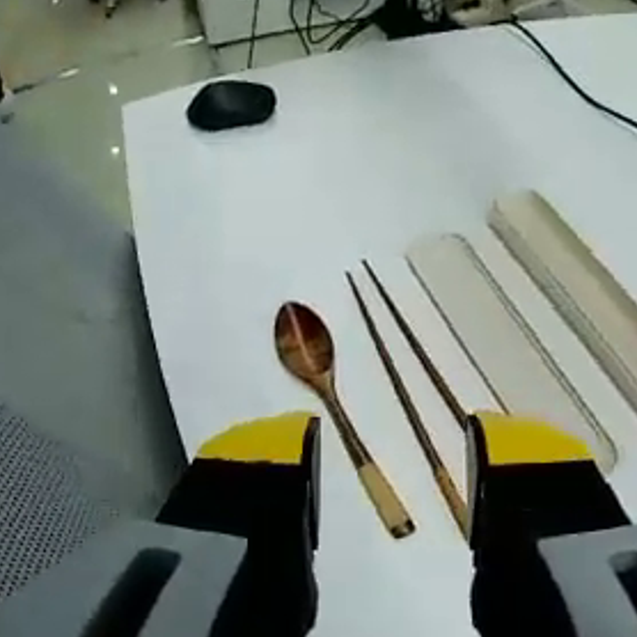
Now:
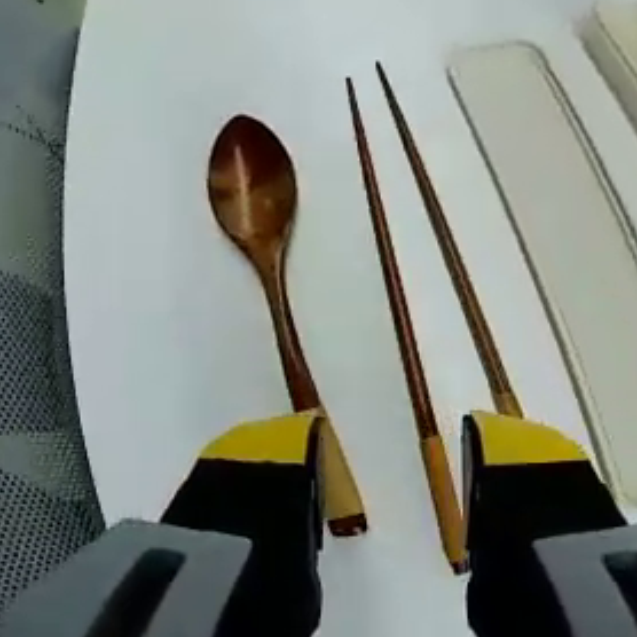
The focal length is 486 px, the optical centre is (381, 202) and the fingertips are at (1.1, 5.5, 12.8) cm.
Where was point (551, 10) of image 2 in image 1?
[468, 202]
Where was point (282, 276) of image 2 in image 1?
[335, 393]
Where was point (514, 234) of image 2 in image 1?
[464, 352]
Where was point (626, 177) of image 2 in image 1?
[529, 310]
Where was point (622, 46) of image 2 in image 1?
[517, 228]
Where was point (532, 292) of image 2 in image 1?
[482, 383]
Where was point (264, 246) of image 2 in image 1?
[321, 377]
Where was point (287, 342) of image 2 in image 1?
[346, 429]
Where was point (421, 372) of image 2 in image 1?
[425, 433]
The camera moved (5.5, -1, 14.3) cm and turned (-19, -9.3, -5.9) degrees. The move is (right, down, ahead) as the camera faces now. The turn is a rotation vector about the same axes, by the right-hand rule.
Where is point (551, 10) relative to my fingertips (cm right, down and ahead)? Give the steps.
Match in image 1: (468, 202)
Lens distortion: too large to triangulate
Estimated depth ≈ 27.0 cm
Right of the camera ≈ 10.5 cm
Down from the camera ≈ -11.8 cm
From the fingertips = (right, down, depth) - fingertips = (10.5, -11.8, 27.0) - (1.1, 5.5, 12.8) = (9.4, -17.3, 14.2) cm
If I closed now, would that point be between the fingertips? no
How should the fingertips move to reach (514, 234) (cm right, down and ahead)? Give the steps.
Match in image 1: (464, 352)
Lens distortion: too large to triangulate
Estimated depth ≈ 21.1 cm
Right of the camera ≈ 6.0 cm
Down from the camera ≈ 1.5 cm
From the fingertips = (right, down, depth) - fingertips = (6.0, 1.5, 21.1) - (1.1, 5.5, 12.8) = (4.9, -4.0, 8.3) cm
If I closed now, would that point be between the fingertips? no
